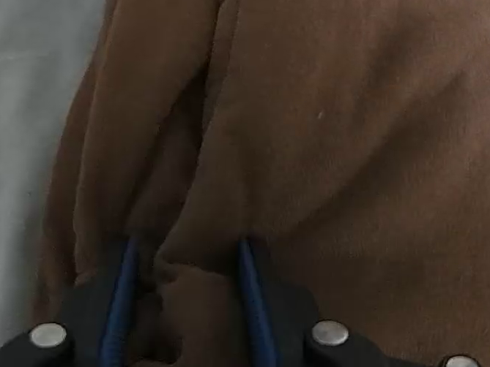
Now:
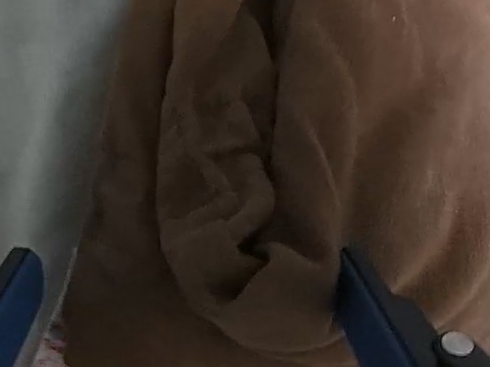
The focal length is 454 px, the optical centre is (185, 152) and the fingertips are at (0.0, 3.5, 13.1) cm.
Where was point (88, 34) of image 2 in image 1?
[48, 144]
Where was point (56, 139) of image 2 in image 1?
[18, 267]
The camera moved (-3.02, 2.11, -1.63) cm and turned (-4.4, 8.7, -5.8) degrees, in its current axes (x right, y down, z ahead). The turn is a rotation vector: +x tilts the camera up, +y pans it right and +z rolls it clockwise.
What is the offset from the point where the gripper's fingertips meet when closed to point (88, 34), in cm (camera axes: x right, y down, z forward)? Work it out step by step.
Same point in image 1: (48, 144)
Lens distortion: small
With the camera's turn undone = (48, 144) rotated by (4.4, -8.7, 5.8) degrees = (-29, 89)
Disparity in x = -29 − 88 = -117 px
Pixels from centre = -29 − 185 = -214 px
Depth = (focal length × move right − pixels from centre × move ahead) ÷ disparity = (454 × (-3.02) − (-214) × (-1.63)) ÷ (-117) = (-1371.08 − 348.82) ÷ (-117) = -1719.9 ÷ (-117) = 14.7 cm
Right of the camera ≈ -3.3 cm
Down from the camera ≈ -4.0 cm
From the fingertips = (right, down, depth) − fingertips = (-3.3, -4.0, 14.7) − (0.0, 3.5, 13.1) = (-3.3, -7.5, 1.6) cm
Between the fingers? no
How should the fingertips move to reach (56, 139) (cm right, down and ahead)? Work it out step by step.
Same point in image 1: (18, 267)
Lens distortion: significant, but it mostly cancels in the depth
With the camera's turn undone = (18, 267) rotated by (4.4, -8.7, 5.8) degrees = (-72, 216)
Disparity in x = -72 − 56 = -128 px
Pixels from centre = -72 − 185 = -257 px
Depth = (focal length × move right − pixels from centre × move ahead) ÷ disparity = (454 × (-3.02) − (-257) × (-1.63)) ÷ (-128) = (-1371.08 − 418.91) ÷ (-128) = -1789.99 ÷ (-128) = 14.0 cm
Right of the camera = (x − centre x) × depth ÷ focal length = (56 − 185) × 14.0 ÷ 454 = -4.0 cm
Down from the camera = (y − centre y) × depth ÷ focal length = (139 − 152) × 14.0 ÷ 454 = -0.4 cm
From the fingertips = (right, down, depth) − fingertips = (-4.0, -0.4, 14.0) − (0.0, 3.5, 13.1) = (-4.0, -3.9, 0.9) cm
Between the fingers? no
